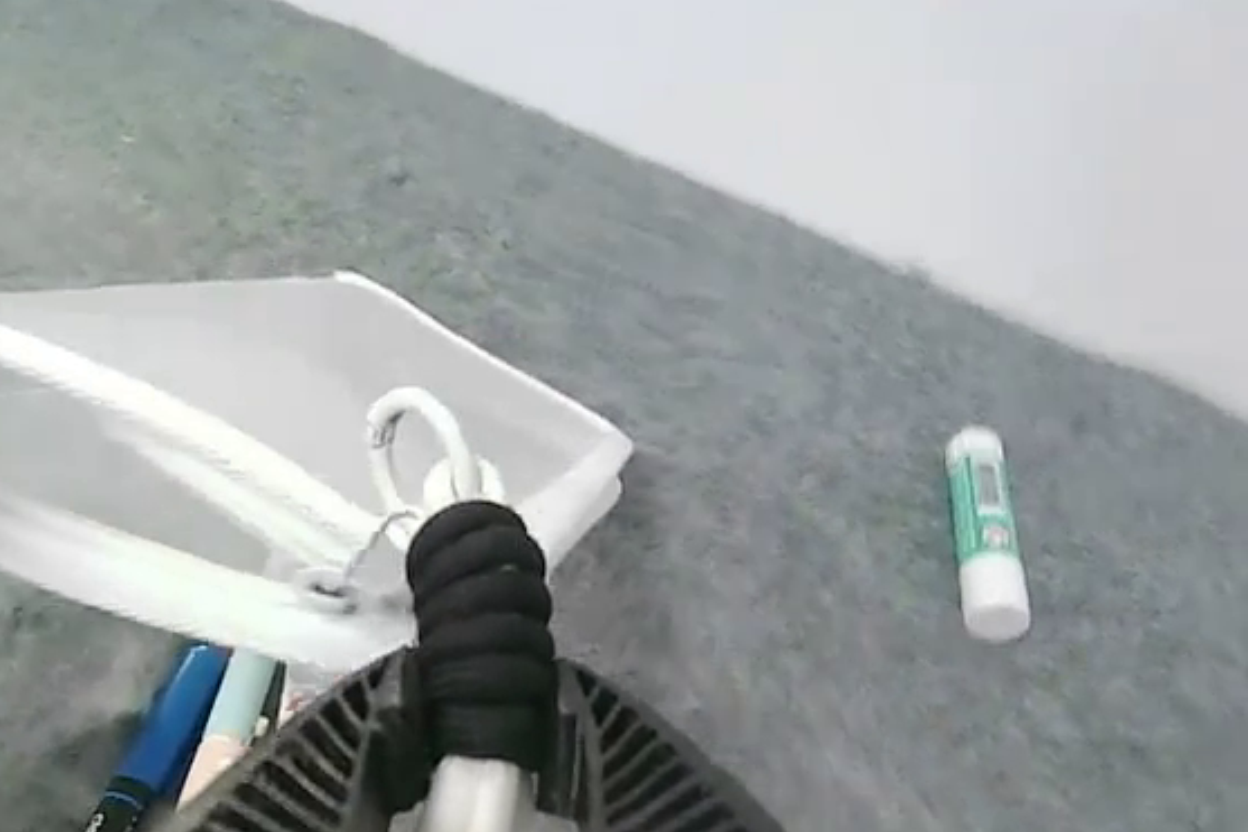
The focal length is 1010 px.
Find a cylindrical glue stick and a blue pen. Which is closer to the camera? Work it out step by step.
Cylindrical glue stick: at (986, 534), depth ≈ 38.7 cm
Blue pen: at (189, 691), depth ≈ 28.8 cm
Compare the depths: 28.8 < 38.7
Closer: blue pen
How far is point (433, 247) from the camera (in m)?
0.465
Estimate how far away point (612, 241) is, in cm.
49.2
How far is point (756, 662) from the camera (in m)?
0.347
